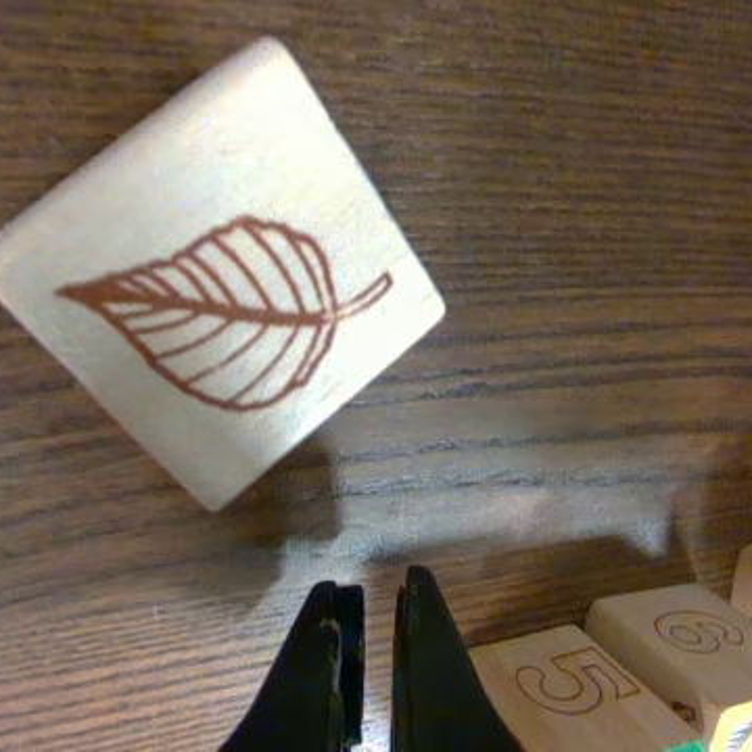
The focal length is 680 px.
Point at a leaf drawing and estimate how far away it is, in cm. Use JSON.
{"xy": [230, 312], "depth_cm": 6.0}
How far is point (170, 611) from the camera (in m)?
0.100
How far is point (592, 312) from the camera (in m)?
0.115
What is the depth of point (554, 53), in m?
0.099
